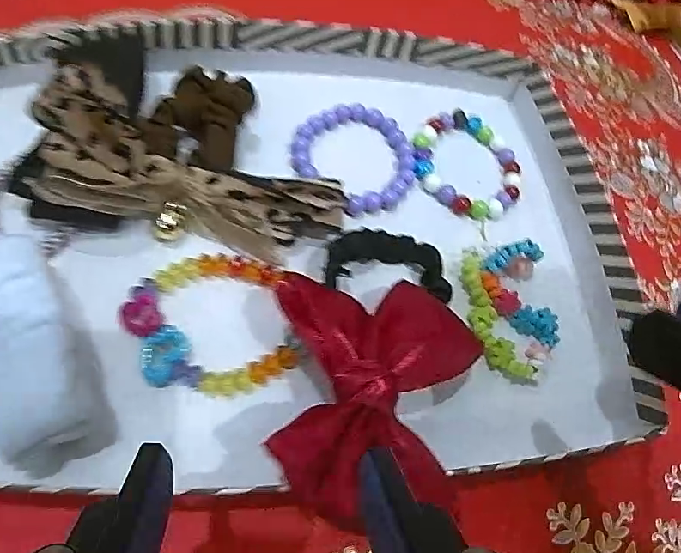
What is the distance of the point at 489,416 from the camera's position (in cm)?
22.1

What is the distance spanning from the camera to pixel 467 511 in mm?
202

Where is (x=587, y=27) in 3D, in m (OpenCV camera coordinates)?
(0.241, -0.239, 0.425)

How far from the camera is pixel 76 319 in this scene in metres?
0.199

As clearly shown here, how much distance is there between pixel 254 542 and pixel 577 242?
0.722ft

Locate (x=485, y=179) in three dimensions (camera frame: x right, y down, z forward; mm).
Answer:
(81, -54, 284)

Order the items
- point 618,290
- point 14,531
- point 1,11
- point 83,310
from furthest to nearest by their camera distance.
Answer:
1. point 1,11
2. point 618,290
3. point 83,310
4. point 14,531

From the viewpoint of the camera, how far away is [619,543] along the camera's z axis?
210 mm

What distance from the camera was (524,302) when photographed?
0.829 feet

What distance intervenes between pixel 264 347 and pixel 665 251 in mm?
271

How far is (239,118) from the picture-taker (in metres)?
0.244

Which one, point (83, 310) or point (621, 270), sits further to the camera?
point (621, 270)

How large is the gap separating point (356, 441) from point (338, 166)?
15.1 cm

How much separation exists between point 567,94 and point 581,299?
18.1cm

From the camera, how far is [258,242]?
224 mm

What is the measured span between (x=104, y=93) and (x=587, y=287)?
0.799 feet

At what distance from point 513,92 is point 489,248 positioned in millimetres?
125

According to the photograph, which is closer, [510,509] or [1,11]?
[510,509]

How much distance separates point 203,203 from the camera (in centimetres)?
21.7

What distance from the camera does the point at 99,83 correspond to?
0.173 meters

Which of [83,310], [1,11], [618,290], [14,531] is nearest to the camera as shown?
[14,531]

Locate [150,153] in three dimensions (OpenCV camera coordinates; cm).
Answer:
(-8.2, -5.6, 22.1)

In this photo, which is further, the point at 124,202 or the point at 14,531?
the point at 124,202
